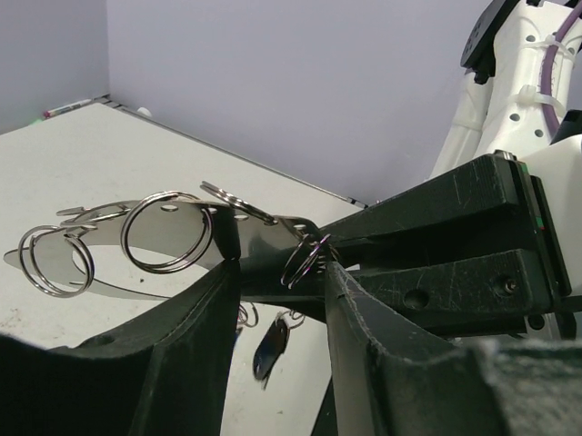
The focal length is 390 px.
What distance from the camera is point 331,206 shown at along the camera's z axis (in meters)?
0.780

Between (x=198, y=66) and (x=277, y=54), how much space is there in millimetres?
192

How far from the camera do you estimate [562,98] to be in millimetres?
315

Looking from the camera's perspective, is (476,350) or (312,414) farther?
(312,414)

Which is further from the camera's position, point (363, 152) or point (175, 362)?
point (363, 152)

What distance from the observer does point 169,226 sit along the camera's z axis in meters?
0.120

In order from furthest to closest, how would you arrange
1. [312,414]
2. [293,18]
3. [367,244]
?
[293,18]
[312,414]
[367,244]

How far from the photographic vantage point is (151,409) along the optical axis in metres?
0.062

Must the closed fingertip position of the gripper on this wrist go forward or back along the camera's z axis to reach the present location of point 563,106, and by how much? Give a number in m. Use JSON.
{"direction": "forward", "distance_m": 0.159}

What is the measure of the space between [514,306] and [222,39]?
2.682 feet

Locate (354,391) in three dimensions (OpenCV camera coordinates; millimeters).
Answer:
(12, 32, 72)

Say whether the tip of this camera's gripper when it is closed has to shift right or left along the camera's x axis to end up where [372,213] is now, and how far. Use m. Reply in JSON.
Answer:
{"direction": "right", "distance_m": 0.039}

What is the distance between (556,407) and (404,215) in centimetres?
13.9

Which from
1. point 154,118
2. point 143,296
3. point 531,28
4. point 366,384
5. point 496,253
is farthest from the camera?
point 154,118

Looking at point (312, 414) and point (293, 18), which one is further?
point (293, 18)

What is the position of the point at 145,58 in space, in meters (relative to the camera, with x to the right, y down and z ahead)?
(-0.331, -0.364, 0.902)

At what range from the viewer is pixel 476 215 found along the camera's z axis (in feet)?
0.498

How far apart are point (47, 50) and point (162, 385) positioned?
3.057ft

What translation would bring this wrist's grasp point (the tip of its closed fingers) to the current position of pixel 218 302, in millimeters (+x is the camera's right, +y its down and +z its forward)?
(-17, 5, -39)

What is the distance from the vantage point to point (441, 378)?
3.8 cm

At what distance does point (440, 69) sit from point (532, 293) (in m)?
0.662

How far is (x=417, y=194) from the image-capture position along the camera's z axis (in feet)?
0.540

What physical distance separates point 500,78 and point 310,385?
1.244 feet

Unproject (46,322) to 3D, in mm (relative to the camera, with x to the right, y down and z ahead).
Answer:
(-279, 119, 447)

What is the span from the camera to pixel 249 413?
416 mm

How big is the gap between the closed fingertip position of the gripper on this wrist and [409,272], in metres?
0.052

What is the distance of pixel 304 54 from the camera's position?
30.15 inches
